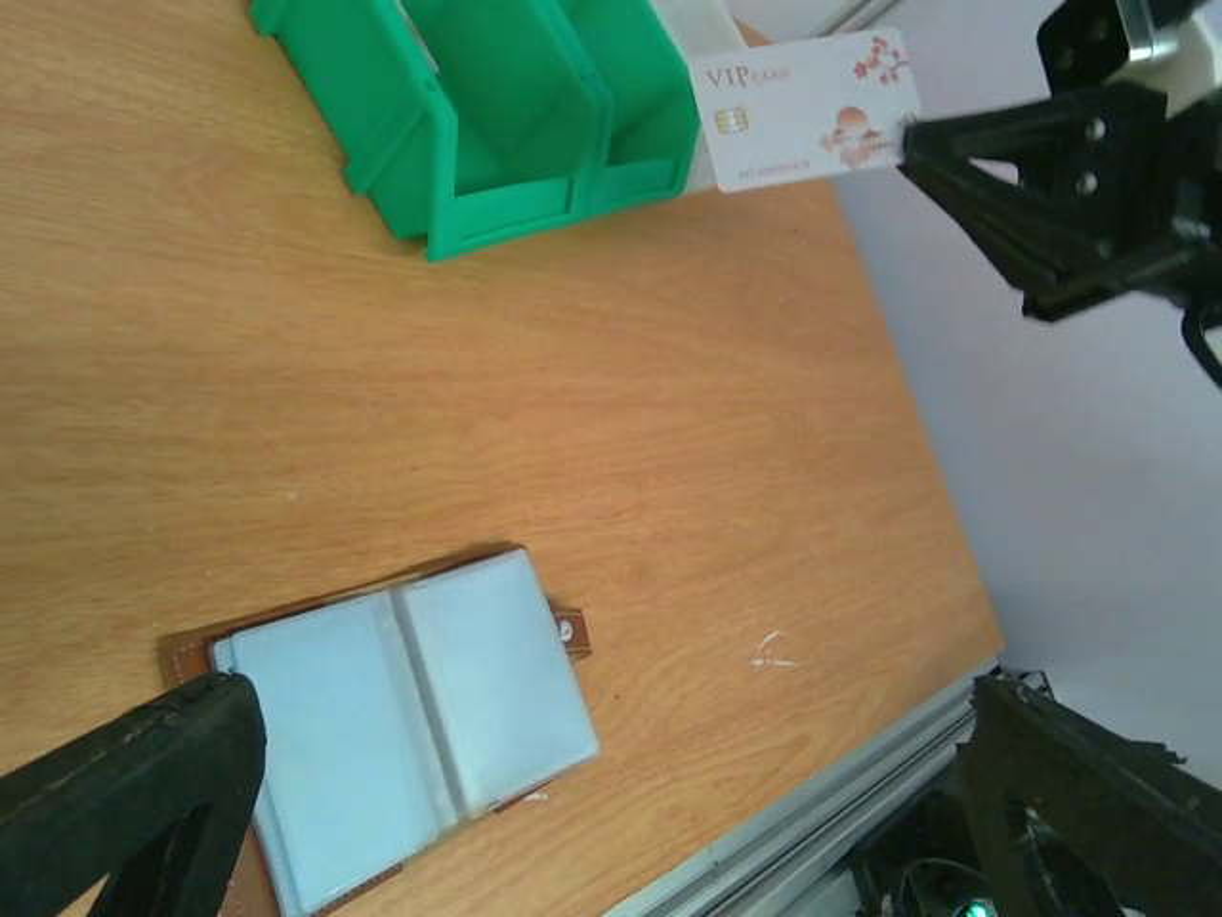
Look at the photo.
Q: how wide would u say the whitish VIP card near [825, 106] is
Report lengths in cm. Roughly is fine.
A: 5 centimeters
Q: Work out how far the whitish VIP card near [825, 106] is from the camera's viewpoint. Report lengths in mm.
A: 269 millimeters
